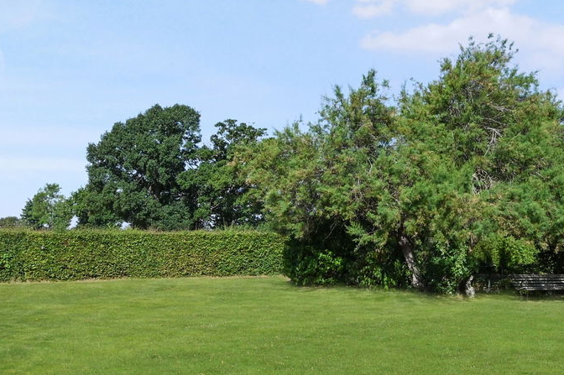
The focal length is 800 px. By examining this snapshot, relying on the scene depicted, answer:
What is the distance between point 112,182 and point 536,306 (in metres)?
44.2

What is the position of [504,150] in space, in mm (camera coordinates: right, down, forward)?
(7123, -1173, 24928)

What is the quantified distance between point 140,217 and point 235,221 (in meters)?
7.33

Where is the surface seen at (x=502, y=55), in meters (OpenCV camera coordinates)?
(7.65, -4.56, 27.10)

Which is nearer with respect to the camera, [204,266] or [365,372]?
[365,372]

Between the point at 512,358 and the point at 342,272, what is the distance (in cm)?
1577

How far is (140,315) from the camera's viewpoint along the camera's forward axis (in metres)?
20.0

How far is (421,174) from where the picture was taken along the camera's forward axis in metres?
23.3

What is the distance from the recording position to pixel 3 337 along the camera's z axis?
16.7 metres

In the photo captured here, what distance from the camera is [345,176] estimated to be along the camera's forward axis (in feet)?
81.0

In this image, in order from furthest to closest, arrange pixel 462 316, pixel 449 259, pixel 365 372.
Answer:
1. pixel 449 259
2. pixel 462 316
3. pixel 365 372

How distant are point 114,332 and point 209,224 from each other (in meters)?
45.7

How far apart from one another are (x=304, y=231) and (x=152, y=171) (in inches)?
1406

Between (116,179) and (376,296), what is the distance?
40762 mm

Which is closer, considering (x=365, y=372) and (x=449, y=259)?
(x=365, y=372)

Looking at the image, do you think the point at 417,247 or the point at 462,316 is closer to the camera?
the point at 462,316

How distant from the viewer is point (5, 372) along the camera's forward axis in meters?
13.2

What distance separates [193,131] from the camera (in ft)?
208

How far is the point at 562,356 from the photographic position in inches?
548

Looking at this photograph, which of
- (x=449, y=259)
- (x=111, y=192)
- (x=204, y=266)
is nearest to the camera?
(x=449, y=259)

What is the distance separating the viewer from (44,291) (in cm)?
2710

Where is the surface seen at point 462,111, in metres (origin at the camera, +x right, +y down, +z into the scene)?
(6.15, -2.57, 26.77)

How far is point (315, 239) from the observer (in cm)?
2940
